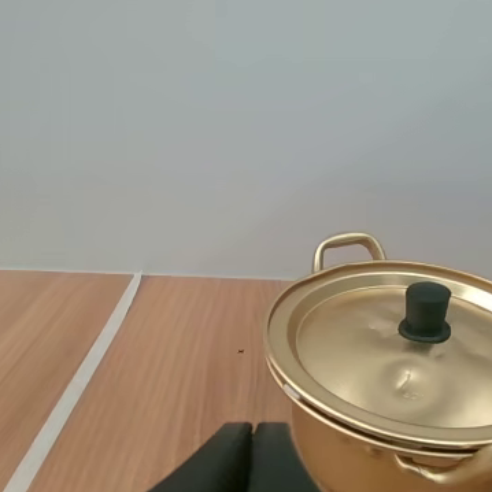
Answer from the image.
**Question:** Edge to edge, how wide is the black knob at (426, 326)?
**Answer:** 0.020 m wide.

